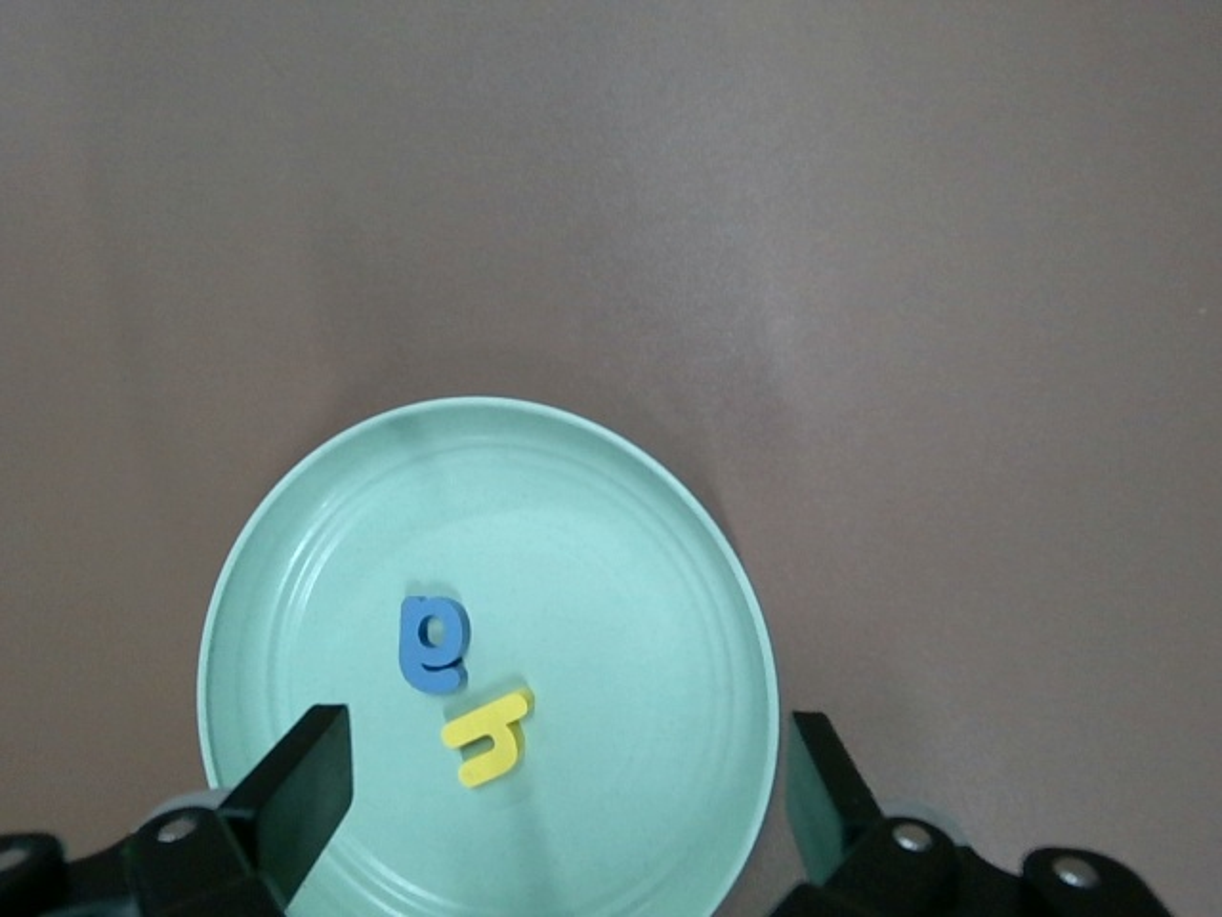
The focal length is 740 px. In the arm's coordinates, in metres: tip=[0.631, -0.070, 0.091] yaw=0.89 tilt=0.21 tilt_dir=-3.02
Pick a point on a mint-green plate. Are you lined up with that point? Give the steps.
Mint-green plate: pixel (604, 591)
Spot straight below the gripper: (628, 663)
Error right in the image ≈ -0.008 m
Error up in the image ≈ 0.024 m
Image right, in the arm's axes = (cos(yaw), sin(yaw)) = (cos(0.89), sin(0.89)) = (0.629, 0.777)
Image up, in the arm's axes = (-sin(yaw), cos(yaw)) = (-0.777, 0.629)
Move = error right × image right + error up × image up = -0.008 × (0.629, 0.777) + 0.024 × (-0.777, 0.629) = (-0.024, 0.009) m
Goal = tip + move = (0.631, -0.070) + (-0.024, 0.009) = (0.607, -0.061) m
Length of the move = √((-0.024)² + 0.009²) = 0.026 m
Lined up (within 0.02 m)? 0.026 ≥ 0.02, so no
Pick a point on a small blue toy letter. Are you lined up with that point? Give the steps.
Small blue toy letter: pixel (430, 667)
Spot straight below the gripper: (628, 663)
Error right in the image ≈ -0.071 m
Error up in the image ≈ -0.002 m
Image right, in the arm's axes = (cos(yaw), sin(yaw)) = (cos(0.89), sin(0.89)) = (0.629, 0.777)
Image up, in the arm's axes = (-sin(yaw), cos(yaw)) = (-0.777, 0.629)
Move = error right × image right + error up × image up = -0.071 × (0.629, 0.777) + (-0.002) × (-0.777, 0.629) = (-0.043, -0.056) m
Goal = tip + move = (0.631, -0.070) + (-0.043, -0.056) = (0.588, -0.126) m
Length of the move = √((-0.043)² + (-0.056)²) = 0.071 m
Lined up (within 0.02 m)? 0.071 ≥ 0.02, so no
